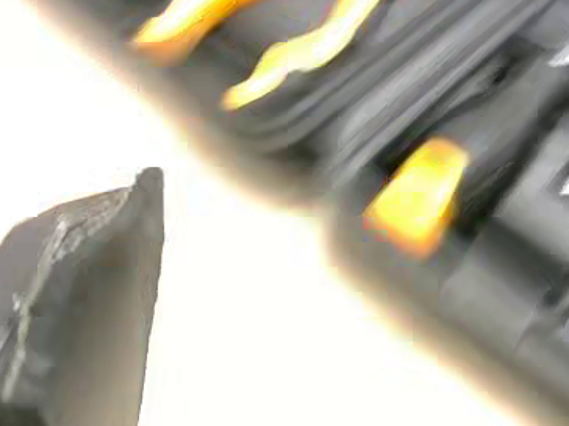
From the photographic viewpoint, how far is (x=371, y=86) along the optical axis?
6.58 inches

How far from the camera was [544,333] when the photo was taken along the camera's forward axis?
0.439 ft

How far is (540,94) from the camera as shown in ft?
0.571

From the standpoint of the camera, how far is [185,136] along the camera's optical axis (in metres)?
0.184

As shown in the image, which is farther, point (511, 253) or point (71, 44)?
point (71, 44)

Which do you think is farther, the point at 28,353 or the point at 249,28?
the point at 249,28

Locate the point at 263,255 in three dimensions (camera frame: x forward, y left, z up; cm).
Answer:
(16.0, 0.5, -1.1)

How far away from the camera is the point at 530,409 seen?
0.444 feet

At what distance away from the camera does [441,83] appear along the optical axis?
0.167 meters

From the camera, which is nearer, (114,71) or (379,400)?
(379,400)

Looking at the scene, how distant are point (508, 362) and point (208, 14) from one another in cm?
13.2

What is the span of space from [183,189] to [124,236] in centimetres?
9.6

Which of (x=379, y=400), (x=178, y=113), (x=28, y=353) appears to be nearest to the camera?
(x=28, y=353)

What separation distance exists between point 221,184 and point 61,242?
0.105 meters

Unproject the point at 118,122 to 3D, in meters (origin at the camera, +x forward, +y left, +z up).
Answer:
(0.187, 0.049, 0.027)

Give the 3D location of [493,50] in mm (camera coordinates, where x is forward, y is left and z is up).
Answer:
(177, -61, 48)

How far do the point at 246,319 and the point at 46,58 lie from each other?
0.372 ft

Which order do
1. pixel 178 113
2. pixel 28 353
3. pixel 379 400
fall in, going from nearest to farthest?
pixel 28 353 < pixel 379 400 < pixel 178 113

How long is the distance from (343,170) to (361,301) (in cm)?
3.3

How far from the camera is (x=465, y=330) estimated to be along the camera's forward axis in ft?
0.454

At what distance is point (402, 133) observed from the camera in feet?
0.526

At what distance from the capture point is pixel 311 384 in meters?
0.140

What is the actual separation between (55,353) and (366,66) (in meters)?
0.132
